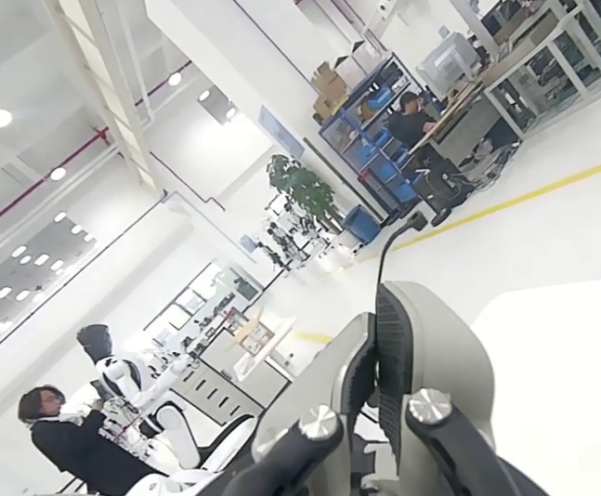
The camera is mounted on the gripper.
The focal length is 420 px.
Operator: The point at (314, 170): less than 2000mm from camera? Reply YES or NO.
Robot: NO
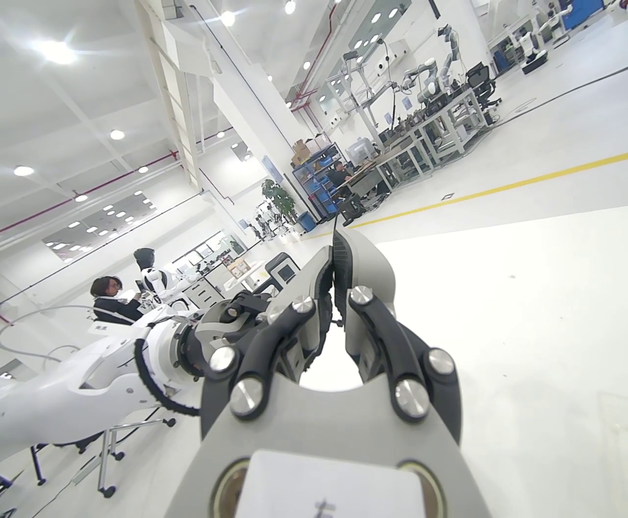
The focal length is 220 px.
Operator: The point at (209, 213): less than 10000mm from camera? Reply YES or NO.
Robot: YES
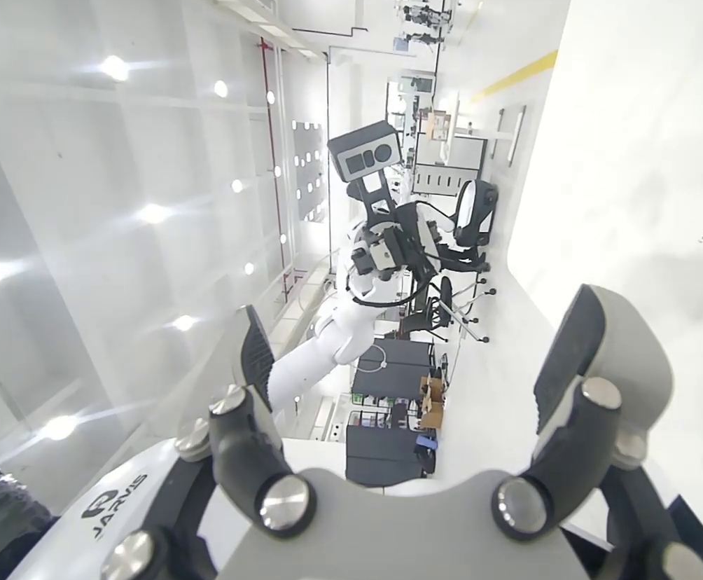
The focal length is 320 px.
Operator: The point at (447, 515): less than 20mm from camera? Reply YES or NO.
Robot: NO
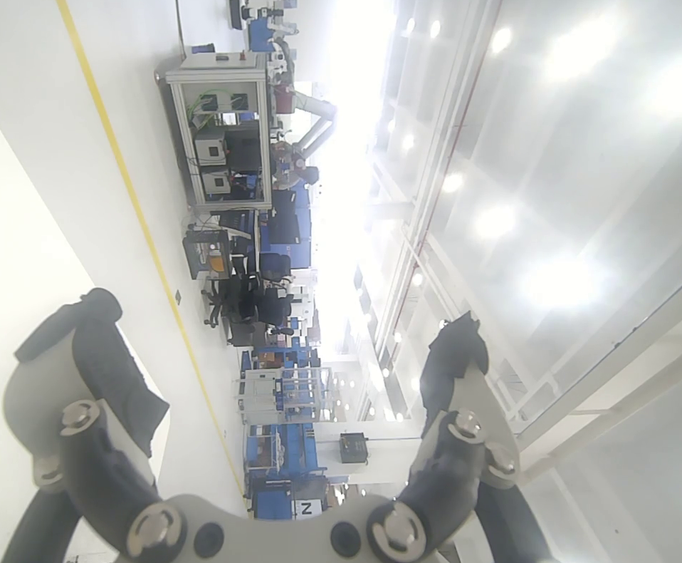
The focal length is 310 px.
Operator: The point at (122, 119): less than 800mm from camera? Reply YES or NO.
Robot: NO
